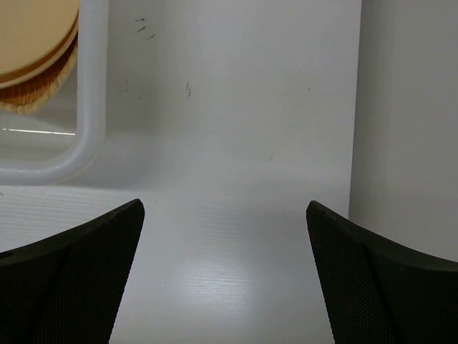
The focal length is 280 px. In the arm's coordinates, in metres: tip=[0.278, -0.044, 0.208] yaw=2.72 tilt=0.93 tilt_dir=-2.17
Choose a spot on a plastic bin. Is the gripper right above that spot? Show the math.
Plastic bin: at (46, 147)
Where the gripper would land: (195, 191)
Offset right in the picture ~ -0.164 m
Offset up in the picture ~ 0.049 m
Picture right, in the arm's axes = (cos(yaw), sin(yaw)) = (cos(2.72), sin(2.72)) = (-0.912, 0.409)
Picture up, in the arm's axes = (-sin(yaw), cos(yaw)) = (-0.409, -0.912)
Move = offset right * picture right + offset up * picture up = -0.164 * (-0.912, 0.409) + 0.049 * (-0.409, -0.912) = (0.130, -0.112) m
Target = tip + move = (0.278, -0.044) + (0.130, -0.112) = (0.408, -0.156) m
Length of the move = sqrt(0.130**2 + (-0.112)**2) = 0.172 m
Lined up (within 0.02 m)? 0.172 >= 0.02, so no
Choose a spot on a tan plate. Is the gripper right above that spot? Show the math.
Tan plate: at (33, 25)
Where the gripper would land: (195, 191)
Offset right in the picture ~ -0.156 m
Offset up in the picture ~ 0.157 m
Picture right, in the arm's axes = (cos(yaw), sin(yaw)) = (cos(2.72), sin(2.72)) = (-0.912, 0.409)
Picture up, in the arm's axes = (-sin(yaw), cos(yaw)) = (-0.409, -0.912)
Move = offset right * picture right + offset up * picture up = -0.156 * (-0.912, 0.409) + 0.157 * (-0.409, -0.912) = (0.078, -0.207) m
Target = tip + move = (0.278, -0.044) + (0.078, -0.207) = (0.356, -0.251) m
Length of the move = sqrt(0.078**2 + (-0.207)**2) = 0.221 m
Lined up (within 0.02 m)? 0.221 >= 0.02, so no
